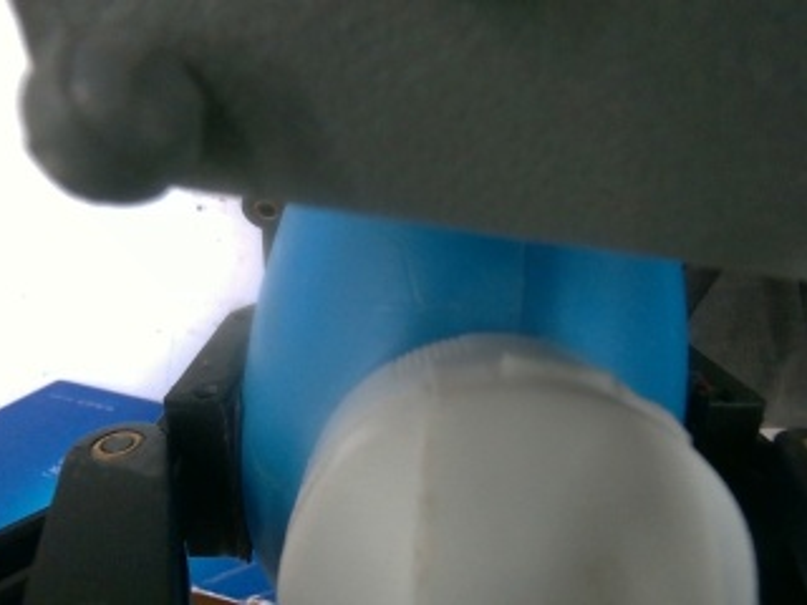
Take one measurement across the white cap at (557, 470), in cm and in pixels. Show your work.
Physical span ≈ 4.5 cm
Edge pixels: (308, 470), (709, 470)
Span in the image = 709 − 308 = 401 px
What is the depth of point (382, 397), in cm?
6.5
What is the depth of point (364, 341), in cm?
7.6
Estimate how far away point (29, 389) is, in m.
0.413
